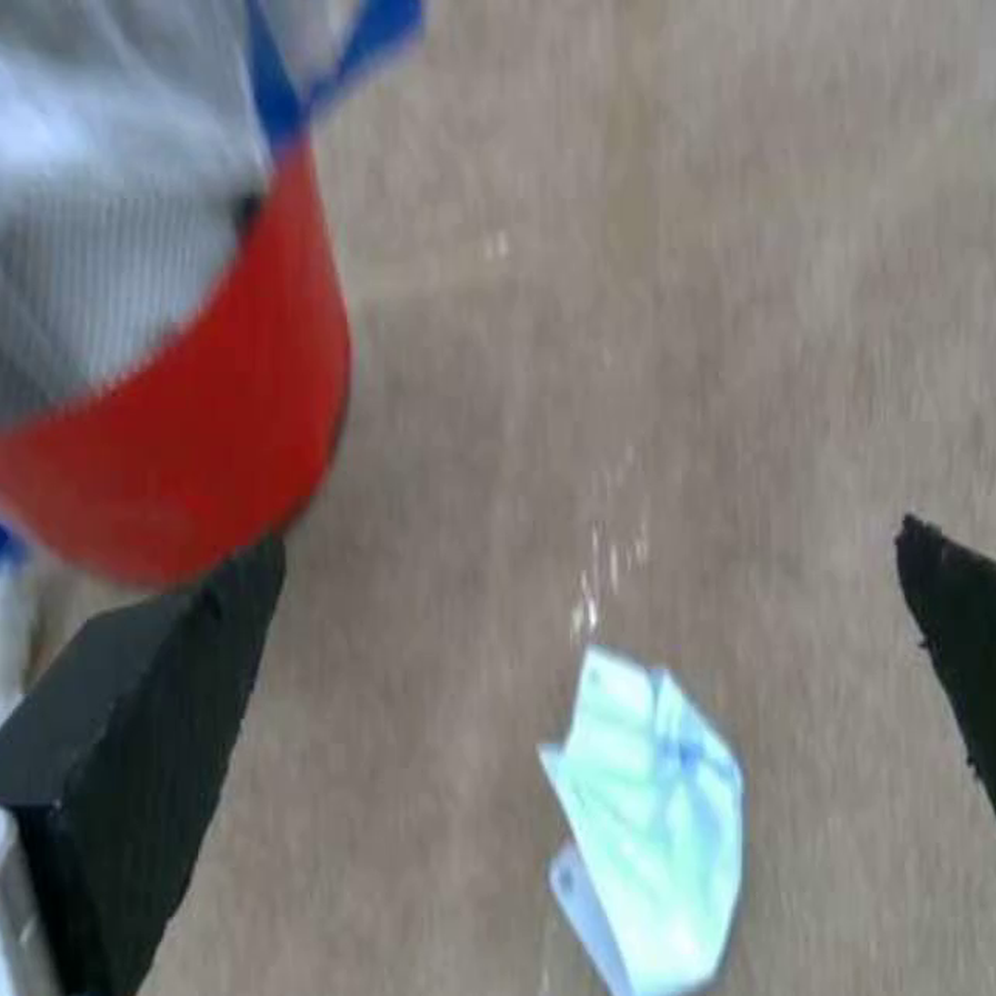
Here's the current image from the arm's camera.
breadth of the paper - 7.5 cm
